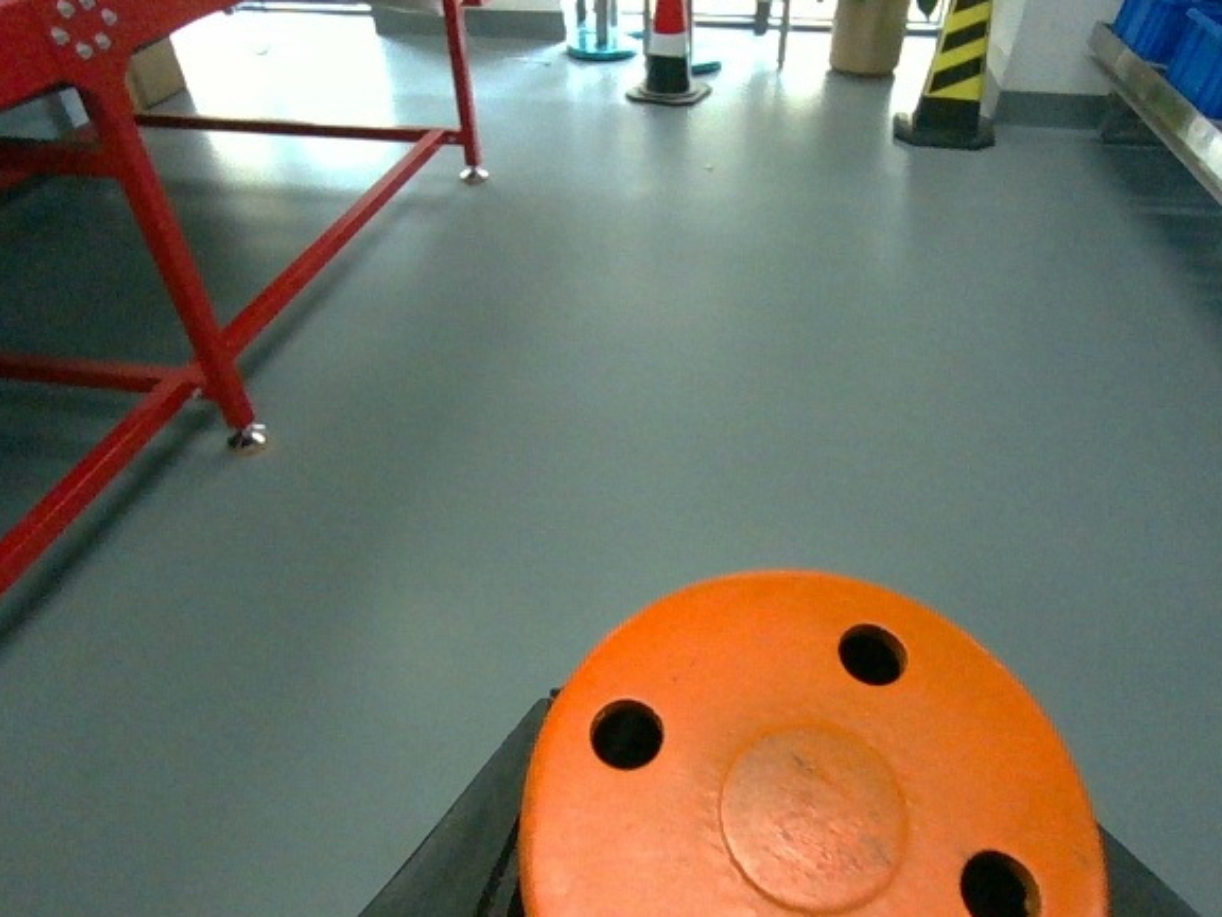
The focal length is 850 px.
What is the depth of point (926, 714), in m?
0.069
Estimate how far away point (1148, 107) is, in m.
2.313
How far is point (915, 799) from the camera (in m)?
0.066
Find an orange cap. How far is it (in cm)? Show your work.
Location: (815, 809)
Edge pixels: (527, 792), (1085, 792)
Span in the image = 1085 - 527 = 558 px
Actual span: about 4.6 cm
Distance from the camera = focal length * actual span / span in the image = 850 * 4.6 / 558 = 7.0 cm
